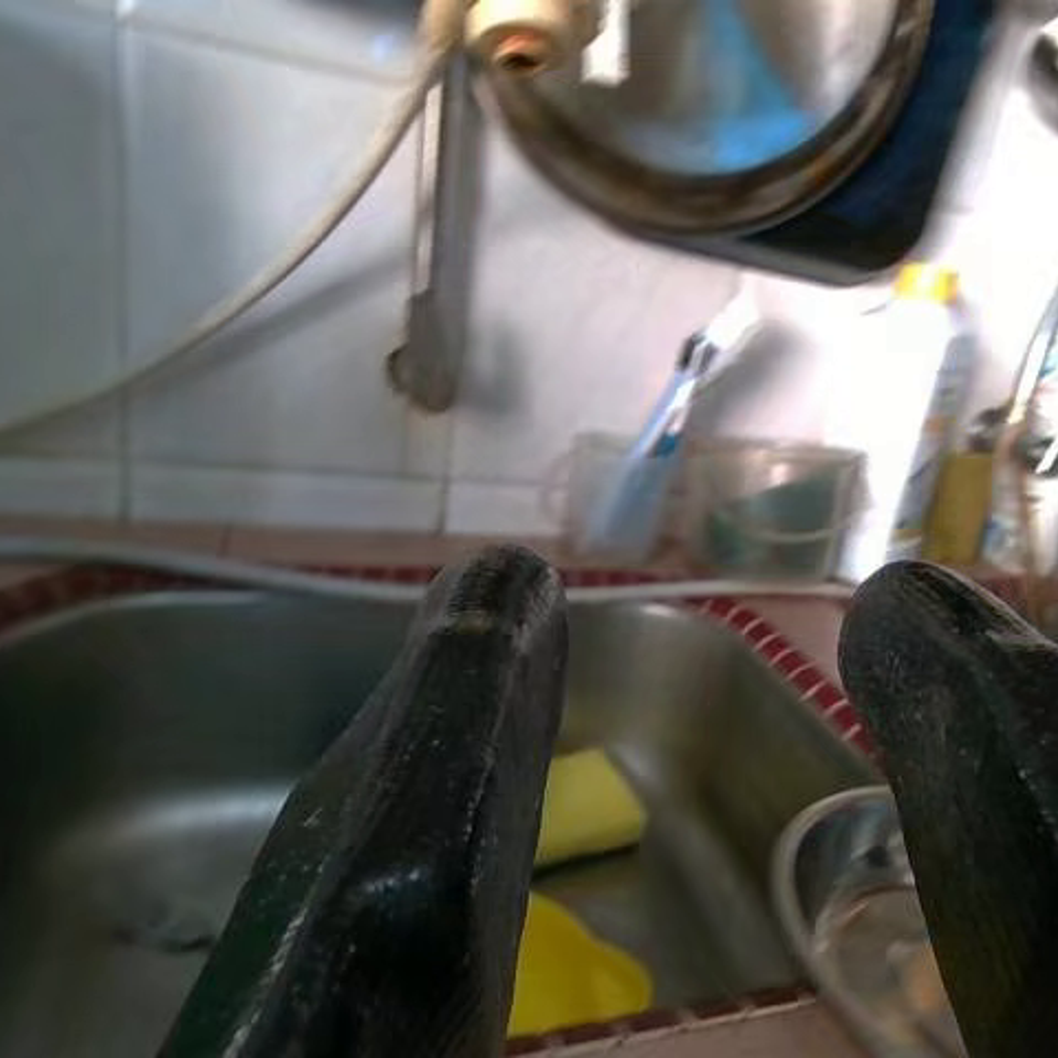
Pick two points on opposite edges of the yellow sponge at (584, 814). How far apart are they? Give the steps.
Physical size ≈ 6.6 cm
Opposite edges: (570, 754), (594, 853)
Size in pixels = √((594 − 570)² + (853 − 754)²) = 102 px
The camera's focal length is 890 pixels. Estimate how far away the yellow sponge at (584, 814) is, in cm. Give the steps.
Depth = focal length × physical size / size in pixels = 890 × 6.6 / 102 = 57.6 cm
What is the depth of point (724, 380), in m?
0.637
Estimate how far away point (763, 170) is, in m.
0.517
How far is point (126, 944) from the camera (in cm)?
42.7
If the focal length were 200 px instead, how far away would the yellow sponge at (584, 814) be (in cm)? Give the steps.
Depth = focal length × physical size / size in pixels = 200 × 6.6 / 102 = 12.9 cm
